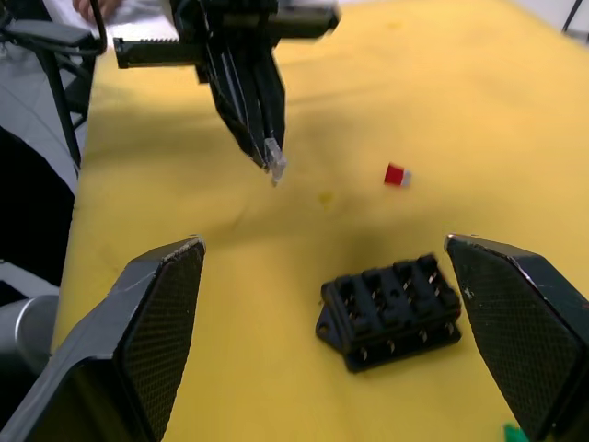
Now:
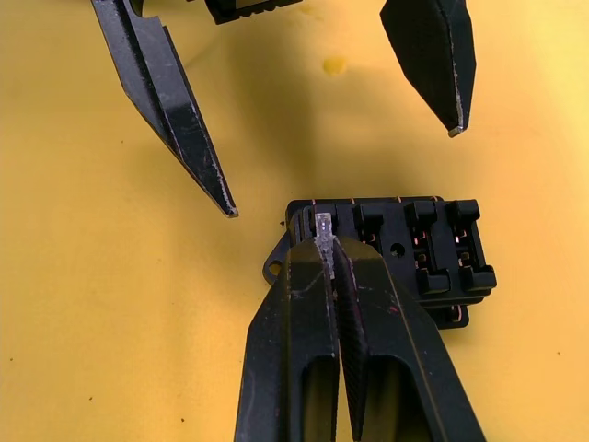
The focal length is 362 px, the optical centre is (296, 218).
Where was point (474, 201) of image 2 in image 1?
[432, 253]
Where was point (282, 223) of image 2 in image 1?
[320, 302]
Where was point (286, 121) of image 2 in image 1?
[305, 239]
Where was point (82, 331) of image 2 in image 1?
[209, 401]
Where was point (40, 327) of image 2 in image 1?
[183, 404]
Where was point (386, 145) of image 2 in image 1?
[373, 237]
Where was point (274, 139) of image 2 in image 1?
[300, 252]
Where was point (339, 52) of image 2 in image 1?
[326, 188]
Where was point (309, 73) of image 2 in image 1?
[311, 206]
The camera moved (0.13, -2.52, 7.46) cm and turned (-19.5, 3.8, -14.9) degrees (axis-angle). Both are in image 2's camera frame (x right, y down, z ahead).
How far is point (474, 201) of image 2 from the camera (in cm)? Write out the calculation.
Match in image 1: (432, 253)
Lens distortion: small
Without the rotation = (432, 253) rotated by (19.5, -3.8, 14.9) degrees = (409, 161)
Disparity in x = 409 − 474 = -65 px
Pixels from centre = 409 − 296 = 113 px
Depth = (focal length × move right − pixels from centre × move ahead) / disparity = (362 × 0.13 − 113 × 7.46) / (-65) = (47.06 − 842.98) / (-65) = -795.92 / (-65) = 12.2 cm
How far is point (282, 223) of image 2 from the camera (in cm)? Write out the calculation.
Match in image 1: (320, 302)
Lens distortion: small
Without the rotation = (320, 302) rotated by (19.5, -3.8, 14.9) degrees = (290, 179)
Disparity in y = 179 − 223 = -44 px
Pixels from centre = 179 − 218 = -39 px
Depth = (focal length × move down − pixels from centre × move ahead) / disparity = (362 × (-2.52) − (-39) × 7.46) / (-44) = (-912.24 − (-290.94)) / (-44) = -621.3 / (-44) = 14.1 cm
